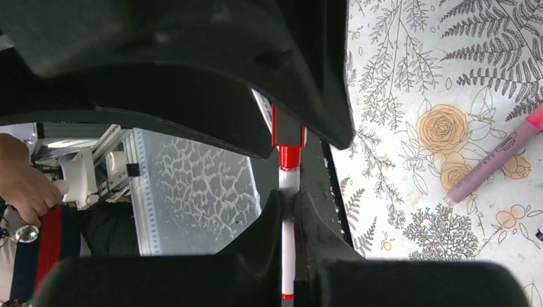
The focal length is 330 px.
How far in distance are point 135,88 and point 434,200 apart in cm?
24.4

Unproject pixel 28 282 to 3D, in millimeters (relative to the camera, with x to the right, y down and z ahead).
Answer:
(-605, 322, 859)

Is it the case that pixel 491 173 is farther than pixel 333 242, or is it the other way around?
pixel 491 173

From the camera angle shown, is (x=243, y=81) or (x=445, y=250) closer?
(x=243, y=81)

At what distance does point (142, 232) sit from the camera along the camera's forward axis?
0.734 meters

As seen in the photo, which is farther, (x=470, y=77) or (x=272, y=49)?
(x=470, y=77)

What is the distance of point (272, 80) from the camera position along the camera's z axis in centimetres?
8.5

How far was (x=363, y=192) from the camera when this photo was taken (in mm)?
313

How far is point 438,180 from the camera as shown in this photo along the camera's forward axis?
259 millimetres

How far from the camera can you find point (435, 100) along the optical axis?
257 millimetres

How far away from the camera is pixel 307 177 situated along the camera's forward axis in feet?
1.201

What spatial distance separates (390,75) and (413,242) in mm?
148

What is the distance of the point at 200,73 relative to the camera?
0.126m

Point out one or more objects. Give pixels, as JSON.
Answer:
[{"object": "white-barrelled pen", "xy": [287, 235]}]

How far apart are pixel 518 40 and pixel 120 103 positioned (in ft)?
0.820

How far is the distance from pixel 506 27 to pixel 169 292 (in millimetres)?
274

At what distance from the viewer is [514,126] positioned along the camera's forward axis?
8.57 inches

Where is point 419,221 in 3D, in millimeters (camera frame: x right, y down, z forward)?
(127, 58, 272)
